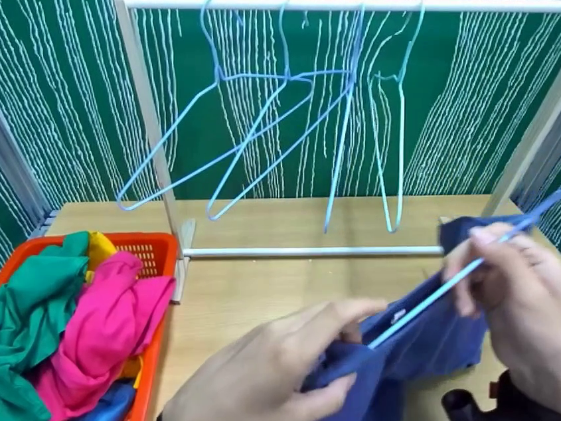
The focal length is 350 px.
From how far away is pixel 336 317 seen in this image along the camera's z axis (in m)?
0.231

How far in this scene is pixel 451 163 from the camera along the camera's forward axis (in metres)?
0.855

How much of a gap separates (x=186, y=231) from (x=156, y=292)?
0.277 meters

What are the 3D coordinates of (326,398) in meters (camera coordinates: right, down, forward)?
(0.032, 0.132, 0.242)

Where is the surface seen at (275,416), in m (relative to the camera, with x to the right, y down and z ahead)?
(-0.003, 0.133, 0.223)

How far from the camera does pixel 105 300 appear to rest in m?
0.428

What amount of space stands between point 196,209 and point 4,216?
16.39 inches

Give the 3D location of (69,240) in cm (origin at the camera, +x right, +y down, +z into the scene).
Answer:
(-34.4, 4.8, 56.2)

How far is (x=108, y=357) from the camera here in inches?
16.63

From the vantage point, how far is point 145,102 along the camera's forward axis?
0.489 metres

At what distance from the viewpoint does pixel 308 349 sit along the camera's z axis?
21.8 cm

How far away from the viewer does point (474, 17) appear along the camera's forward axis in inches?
25.06

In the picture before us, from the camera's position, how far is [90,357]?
0.413m

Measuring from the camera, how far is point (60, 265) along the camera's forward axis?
413 millimetres
